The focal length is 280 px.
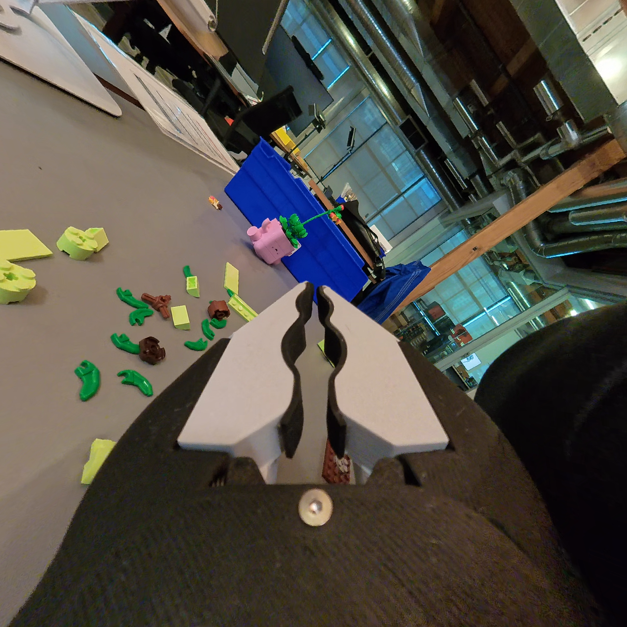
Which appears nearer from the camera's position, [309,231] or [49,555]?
[49,555]

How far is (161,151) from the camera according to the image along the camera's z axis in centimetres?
36.6

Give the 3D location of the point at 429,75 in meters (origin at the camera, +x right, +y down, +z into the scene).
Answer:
(1.647, -3.388, 3.997)

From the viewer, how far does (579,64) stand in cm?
189.3

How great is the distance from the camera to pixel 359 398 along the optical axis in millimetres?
75

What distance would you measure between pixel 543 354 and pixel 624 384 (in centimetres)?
5.0

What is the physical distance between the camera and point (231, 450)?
0.064 meters

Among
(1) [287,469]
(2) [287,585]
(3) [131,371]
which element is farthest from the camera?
(1) [287,469]

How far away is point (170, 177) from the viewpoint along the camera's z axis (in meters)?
0.341

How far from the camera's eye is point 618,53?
1.787m

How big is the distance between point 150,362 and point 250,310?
5.04 inches

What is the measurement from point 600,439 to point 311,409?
8.33 inches

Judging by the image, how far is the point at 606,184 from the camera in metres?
2.211

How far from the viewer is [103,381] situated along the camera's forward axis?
0.452ft

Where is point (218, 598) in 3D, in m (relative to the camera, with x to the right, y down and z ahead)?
(-0.014, 0.041, 0.040)

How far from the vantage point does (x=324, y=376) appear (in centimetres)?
34.9

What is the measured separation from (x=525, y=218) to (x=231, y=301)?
3.177 m

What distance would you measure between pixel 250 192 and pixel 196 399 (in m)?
0.458

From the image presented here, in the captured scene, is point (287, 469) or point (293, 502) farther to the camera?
point (287, 469)

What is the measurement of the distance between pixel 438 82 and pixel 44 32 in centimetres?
506.7

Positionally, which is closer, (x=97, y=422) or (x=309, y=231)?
(x=97, y=422)

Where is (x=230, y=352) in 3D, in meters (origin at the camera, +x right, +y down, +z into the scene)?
(-0.027, 0.012, 0.091)

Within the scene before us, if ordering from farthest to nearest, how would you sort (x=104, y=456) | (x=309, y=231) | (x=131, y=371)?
1. (x=309, y=231)
2. (x=131, y=371)
3. (x=104, y=456)
